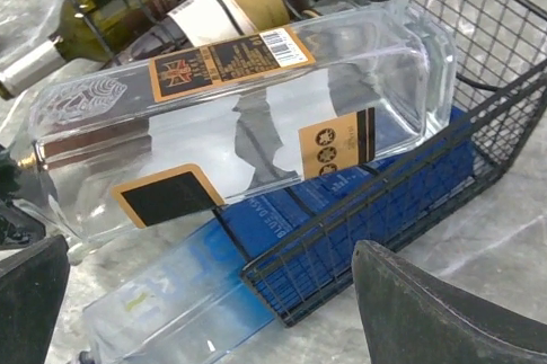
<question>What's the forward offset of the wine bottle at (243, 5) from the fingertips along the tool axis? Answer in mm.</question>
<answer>281 millimeters</answer>
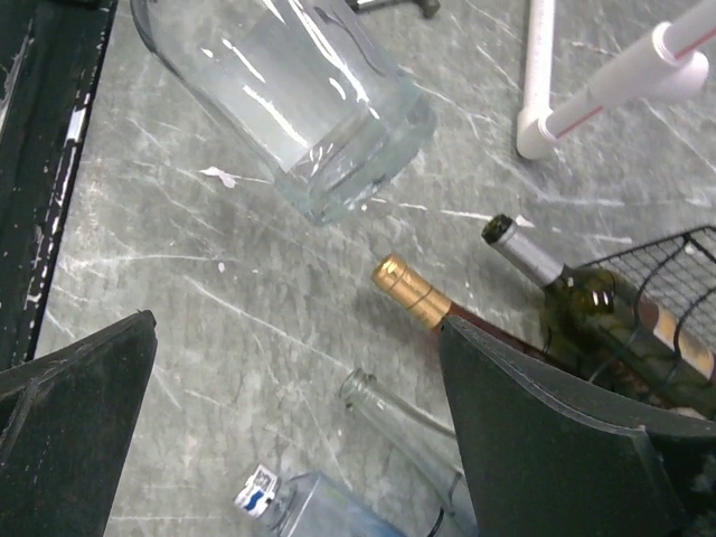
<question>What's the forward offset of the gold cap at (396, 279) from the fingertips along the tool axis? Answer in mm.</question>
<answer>155 millimeters</answer>
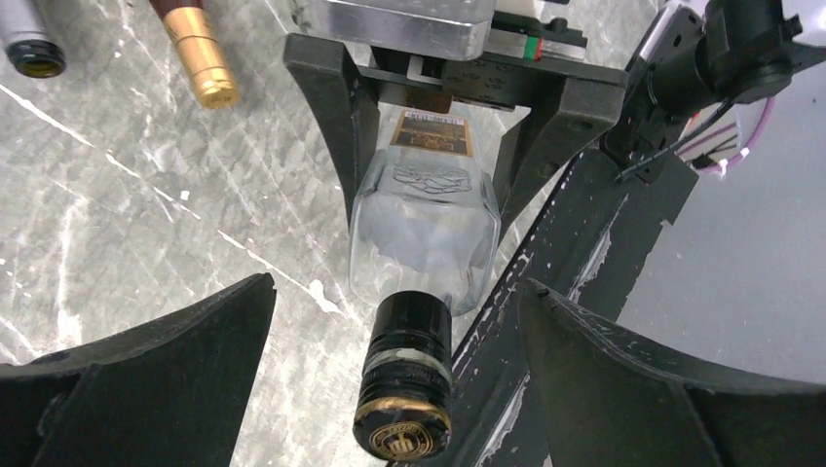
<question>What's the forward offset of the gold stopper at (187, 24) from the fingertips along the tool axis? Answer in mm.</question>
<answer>205 millimeters</answer>
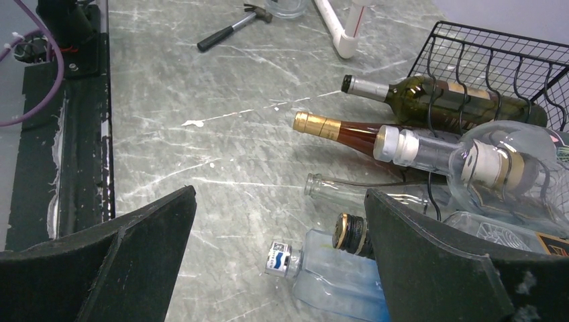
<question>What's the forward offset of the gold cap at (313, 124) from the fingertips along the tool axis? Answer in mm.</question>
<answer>209 millimeters</answer>
